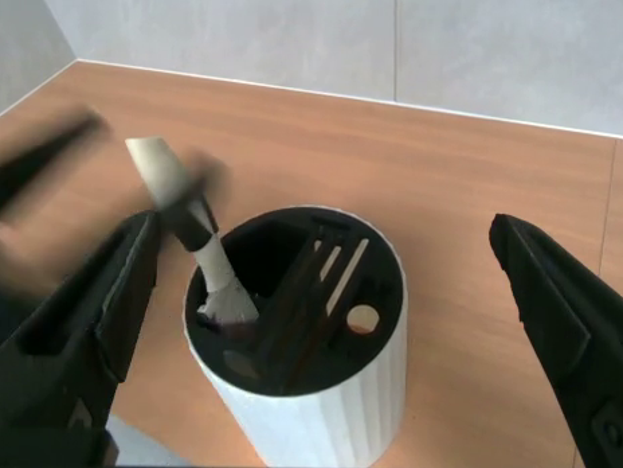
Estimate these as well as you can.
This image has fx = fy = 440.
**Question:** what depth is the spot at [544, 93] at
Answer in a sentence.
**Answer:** The spot at [544, 93] appears at a camera distance of 24.8 inches.

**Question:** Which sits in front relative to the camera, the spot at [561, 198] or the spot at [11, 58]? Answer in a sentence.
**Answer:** Out of the spot at [561, 198] and the spot at [11, 58], closest to the camera is the spot at [561, 198].

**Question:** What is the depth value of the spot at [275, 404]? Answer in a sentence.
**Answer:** In camera coordinates, the spot at [275, 404] has a depth of 9.7 inches.

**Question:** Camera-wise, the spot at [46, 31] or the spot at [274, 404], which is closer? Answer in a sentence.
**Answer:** For the spot at [46, 31] versus the spot at [274, 404], closer to the camera is the spot at [274, 404].

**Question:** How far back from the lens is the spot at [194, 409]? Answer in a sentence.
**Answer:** The range from the camera to the spot at [194, 409] is 17.4 inches.

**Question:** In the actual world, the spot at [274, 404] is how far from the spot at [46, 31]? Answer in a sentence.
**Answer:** Between the spot at [274, 404] and the spot at [46, 31], the distance is 41.7 inches.

